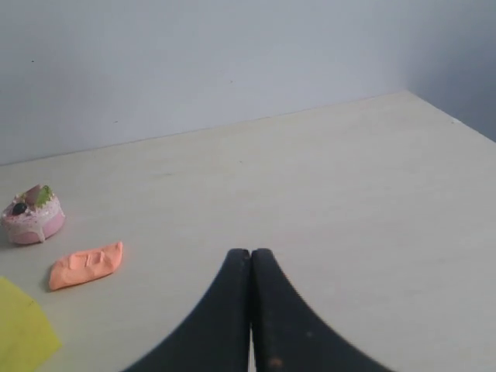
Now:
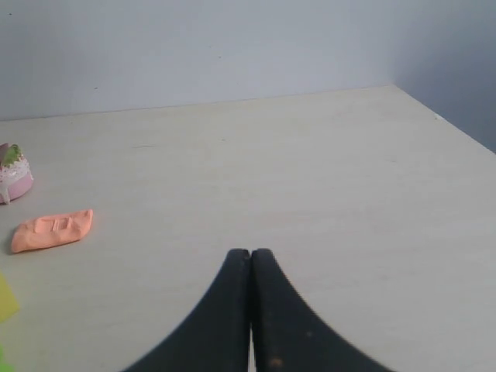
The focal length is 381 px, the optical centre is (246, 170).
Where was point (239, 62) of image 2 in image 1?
[251, 84]
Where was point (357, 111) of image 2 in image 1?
[371, 121]
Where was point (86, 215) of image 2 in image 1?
[116, 247]
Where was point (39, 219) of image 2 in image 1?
[73, 255]
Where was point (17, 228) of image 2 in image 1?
[53, 265]
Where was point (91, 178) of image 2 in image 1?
[118, 211]
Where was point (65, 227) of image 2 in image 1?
[98, 261]
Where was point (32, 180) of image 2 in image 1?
[63, 217]
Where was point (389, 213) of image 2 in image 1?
[410, 225]
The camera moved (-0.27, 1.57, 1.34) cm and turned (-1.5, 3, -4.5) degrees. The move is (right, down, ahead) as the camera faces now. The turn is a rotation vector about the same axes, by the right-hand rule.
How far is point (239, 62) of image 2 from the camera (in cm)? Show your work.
Match in image 1: (251, 84)
Lens distortion: small
Corrected for the turn = (251, 84) rotated by (1.5, -3, 4.5) degrees = (238, 73)
Shift in y = 73 - 62 = 11 px
Pixels from centre = 73 - 170 = -97 px
Depth = (focal length * move down - pixels from centre * move ahead) / shift = (381 * 1.57 - (-97) * 1.34) / 11 = (598.17 - (-129.98)) / 11 = 728.15 / 11 = 66.2 cm
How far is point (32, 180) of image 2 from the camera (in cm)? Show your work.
Match in image 1: (63, 217)
Lens distortion: small
Corrected for the turn = (63, 217) rotated by (1.5, -3, 4.5) degrees = (35, 192)
Shift in y = 192 - 180 = 12 px
Pixels from centre = 192 - 170 = 22 px
Depth = (focal length * move down - pixels from centre * move ahead) / shift = (381 * 1.57 - 22 * 1.34) / 12 = (598.17 - 29.48) / 12 = 568.69 / 12 = 47.4 cm
